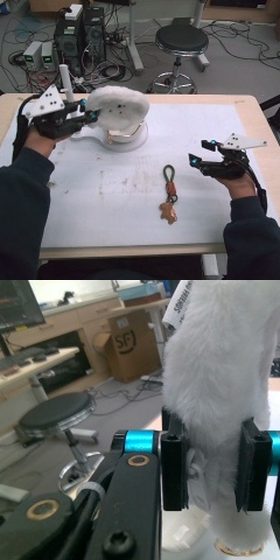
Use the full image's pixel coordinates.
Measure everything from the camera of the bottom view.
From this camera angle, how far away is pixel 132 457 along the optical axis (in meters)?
0.080

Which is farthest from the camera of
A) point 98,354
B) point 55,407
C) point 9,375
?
point 98,354

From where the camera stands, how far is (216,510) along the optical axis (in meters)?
0.101

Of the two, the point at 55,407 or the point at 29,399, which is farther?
the point at 29,399

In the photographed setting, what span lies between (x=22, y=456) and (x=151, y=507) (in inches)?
81.38

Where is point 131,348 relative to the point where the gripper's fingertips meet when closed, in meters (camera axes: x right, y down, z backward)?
(-0.106, -0.740, -2.526)

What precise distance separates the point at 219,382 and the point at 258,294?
3.1 centimetres

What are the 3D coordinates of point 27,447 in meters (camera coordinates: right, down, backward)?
(-0.817, 0.204, -2.040)

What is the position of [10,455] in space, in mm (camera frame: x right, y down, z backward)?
(-911, 257, -2002)

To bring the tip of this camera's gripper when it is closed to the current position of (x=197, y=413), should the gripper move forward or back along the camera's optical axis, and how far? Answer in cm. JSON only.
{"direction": "back", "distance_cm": 2.1}

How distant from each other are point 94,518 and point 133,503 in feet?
0.044

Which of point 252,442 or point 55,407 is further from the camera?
point 55,407

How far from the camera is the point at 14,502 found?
4.851 feet

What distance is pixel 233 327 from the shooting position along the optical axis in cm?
8.0

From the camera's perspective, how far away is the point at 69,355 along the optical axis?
1557mm

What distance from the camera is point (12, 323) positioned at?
5.527 ft

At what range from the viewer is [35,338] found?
235.0 centimetres

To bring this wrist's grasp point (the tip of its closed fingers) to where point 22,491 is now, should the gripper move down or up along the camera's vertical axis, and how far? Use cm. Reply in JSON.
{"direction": "down", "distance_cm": 38.2}

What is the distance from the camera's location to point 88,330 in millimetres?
2637

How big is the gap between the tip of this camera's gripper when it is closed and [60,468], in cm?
168.0

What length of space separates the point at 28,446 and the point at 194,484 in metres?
2.144

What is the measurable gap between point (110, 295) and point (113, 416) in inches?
52.74

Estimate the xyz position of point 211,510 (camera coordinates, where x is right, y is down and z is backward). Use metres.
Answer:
(0.030, 0.038, -0.102)

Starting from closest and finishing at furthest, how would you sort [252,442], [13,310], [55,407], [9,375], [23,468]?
[252,442], [55,407], [9,375], [13,310], [23,468]

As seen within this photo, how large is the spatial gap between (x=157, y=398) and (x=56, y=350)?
3.037 ft

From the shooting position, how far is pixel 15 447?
2.093 m

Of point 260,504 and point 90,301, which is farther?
point 90,301
